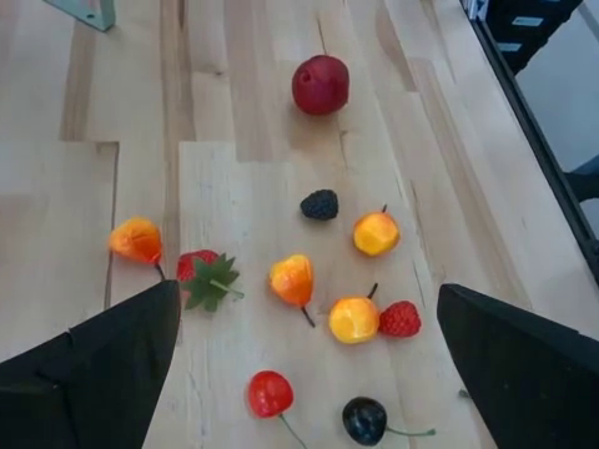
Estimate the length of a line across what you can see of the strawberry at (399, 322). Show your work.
Physical size ≈ 2.2 cm
Edges: (399, 302), (399, 337)
Size in the image = 337 − 302 = 35 px
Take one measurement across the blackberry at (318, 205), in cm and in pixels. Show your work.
Physical size ≈ 2.6 cm
Edges: (301, 205), (337, 205)
Size in the image = 337 − 301 = 36 px
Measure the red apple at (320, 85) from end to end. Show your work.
Physical size ≈ 4.4 cm
Edges: (320, 55), (320, 114)
Size in the image = 114 − 55 = 59 px
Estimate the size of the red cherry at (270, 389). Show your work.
Physical size ≈ 2.4 cm
Edges: (270, 371), (270, 417)
Size in the image = 417 − 371 = 46 px
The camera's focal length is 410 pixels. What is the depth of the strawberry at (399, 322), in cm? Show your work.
Distance from the camera = focal length × physical size ÷ size in the image = 410 × 2.2 ÷ 35 = 25.8 cm
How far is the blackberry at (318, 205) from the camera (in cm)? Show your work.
Distance from the camera = focal length × physical size ÷ size in the image = 410 × 2.6 ÷ 36 = 29.6 cm
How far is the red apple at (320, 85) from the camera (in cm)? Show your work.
Distance from the camera = focal length × physical size ÷ size in the image = 410 × 4.4 ÷ 59 = 30.6 cm
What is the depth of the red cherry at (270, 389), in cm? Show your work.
Distance from the camera = focal length × physical size ÷ size in the image = 410 × 2.4 ÷ 46 = 21.4 cm
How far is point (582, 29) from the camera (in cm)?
194.6
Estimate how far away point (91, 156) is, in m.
0.292
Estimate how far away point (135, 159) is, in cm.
29.7
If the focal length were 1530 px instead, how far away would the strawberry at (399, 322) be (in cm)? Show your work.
Distance from the camera = focal length × physical size ÷ size in the image = 1530 × 2.2 ÷ 35 = 96.2 cm
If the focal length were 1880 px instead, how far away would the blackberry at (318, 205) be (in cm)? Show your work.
Distance from the camera = focal length × physical size ÷ size in the image = 1880 × 2.6 ÷ 36 = 135.8 cm
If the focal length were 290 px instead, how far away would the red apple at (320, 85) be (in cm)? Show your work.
Distance from the camera = focal length × physical size ÷ size in the image = 290 × 4.4 ÷ 59 = 21.6 cm
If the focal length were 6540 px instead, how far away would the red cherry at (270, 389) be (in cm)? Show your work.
Distance from the camera = focal length × physical size ÷ size in the image = 6540 × 2.4 ÷ 46 = 341.2 cm
